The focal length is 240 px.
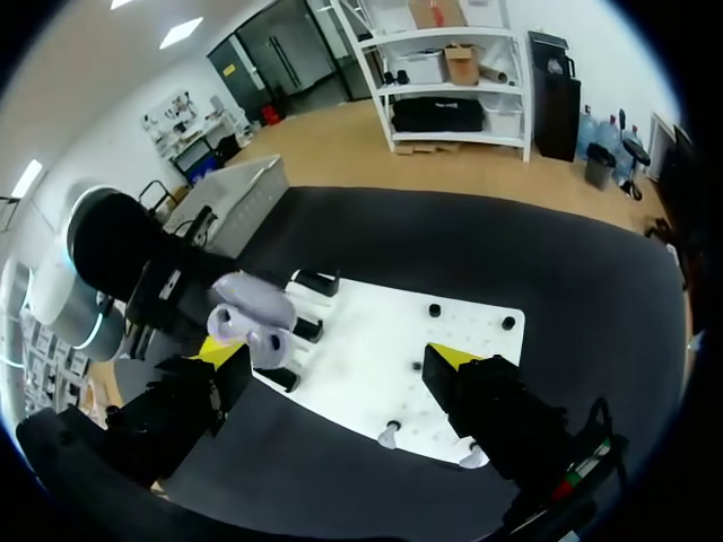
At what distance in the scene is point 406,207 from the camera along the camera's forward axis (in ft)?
1.140

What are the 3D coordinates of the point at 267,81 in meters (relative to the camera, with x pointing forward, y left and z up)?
(3.198, 1.417, 3.269)

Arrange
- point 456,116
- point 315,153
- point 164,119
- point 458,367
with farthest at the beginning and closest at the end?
point 164,119, point 315,153, point 456,116, point 458,367

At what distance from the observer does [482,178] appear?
1.344 meters

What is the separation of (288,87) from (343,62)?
1.165 metres

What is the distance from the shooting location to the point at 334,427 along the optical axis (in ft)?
0.657

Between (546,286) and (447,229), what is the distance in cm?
15.0

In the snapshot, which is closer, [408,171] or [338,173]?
[408,171]

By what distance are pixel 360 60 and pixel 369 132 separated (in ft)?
3.275

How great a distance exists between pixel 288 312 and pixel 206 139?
434.8cm

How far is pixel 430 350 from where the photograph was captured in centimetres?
9.7

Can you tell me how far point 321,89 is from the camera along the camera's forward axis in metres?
3.224

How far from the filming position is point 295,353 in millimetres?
262

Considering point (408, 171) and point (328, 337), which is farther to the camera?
point (408, 171)

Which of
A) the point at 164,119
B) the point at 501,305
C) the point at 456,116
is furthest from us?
the point at 164,119

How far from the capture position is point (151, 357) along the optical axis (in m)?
0.349

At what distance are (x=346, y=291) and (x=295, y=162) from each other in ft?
8.043

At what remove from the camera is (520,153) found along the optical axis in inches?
53.53

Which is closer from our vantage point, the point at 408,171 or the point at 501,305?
the point at 501,305

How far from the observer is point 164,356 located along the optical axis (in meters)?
0.338

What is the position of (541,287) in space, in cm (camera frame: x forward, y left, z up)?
(20.2, -22.0, -2.7)

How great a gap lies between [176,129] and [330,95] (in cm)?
267.3

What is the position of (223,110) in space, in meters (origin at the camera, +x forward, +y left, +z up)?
(3.431, 2.354, 2.946)
